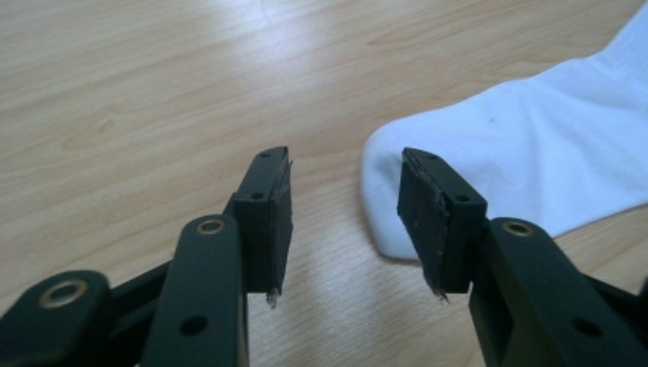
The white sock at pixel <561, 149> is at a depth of 6.3 inches.
